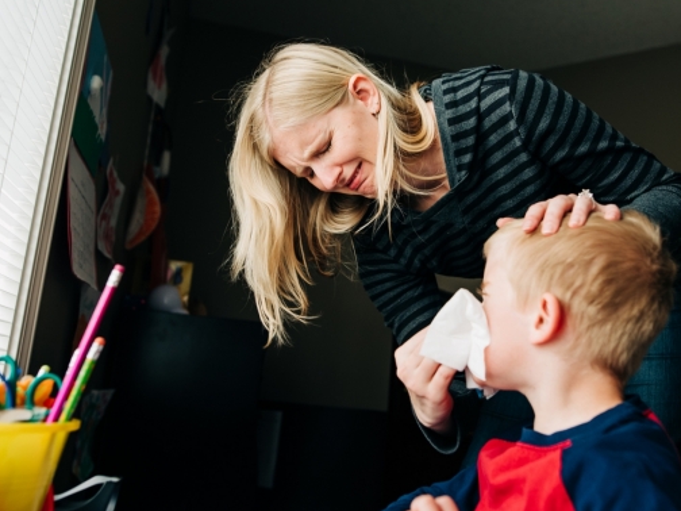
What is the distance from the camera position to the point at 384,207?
1.21 m

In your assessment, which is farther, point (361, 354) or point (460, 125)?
point (361, 354)

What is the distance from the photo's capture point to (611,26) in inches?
132

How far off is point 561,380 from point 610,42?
10.7 ft

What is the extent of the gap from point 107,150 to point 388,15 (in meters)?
2.23

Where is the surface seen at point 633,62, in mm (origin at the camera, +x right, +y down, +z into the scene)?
(1584, -1043, 3595)

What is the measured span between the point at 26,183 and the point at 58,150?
7cm

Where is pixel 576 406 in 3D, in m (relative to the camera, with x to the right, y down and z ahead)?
(0.25, 0.16, 0.72)

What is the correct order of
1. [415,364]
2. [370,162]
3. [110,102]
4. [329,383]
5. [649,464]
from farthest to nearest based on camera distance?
[329,383] > [110,102] > [370,162] > [415,364] > [649,464]

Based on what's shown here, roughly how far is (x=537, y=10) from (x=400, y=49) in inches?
31.3

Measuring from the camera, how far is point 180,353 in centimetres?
187

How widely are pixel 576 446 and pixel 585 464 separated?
0.11 ft

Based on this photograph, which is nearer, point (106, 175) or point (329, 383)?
point (106, 175)

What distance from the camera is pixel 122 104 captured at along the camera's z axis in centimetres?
169

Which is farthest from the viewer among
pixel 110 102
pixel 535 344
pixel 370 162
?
pixel 110 102

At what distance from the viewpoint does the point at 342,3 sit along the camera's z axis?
10.9 ft

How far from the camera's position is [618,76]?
363cm

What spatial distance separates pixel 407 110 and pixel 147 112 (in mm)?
1244

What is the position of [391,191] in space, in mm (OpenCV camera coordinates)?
(84, -106, 1125)

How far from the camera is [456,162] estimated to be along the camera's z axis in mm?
1055

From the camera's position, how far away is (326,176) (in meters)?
1.13

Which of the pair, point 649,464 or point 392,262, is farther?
point 392,262

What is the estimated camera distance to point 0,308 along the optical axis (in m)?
1.00
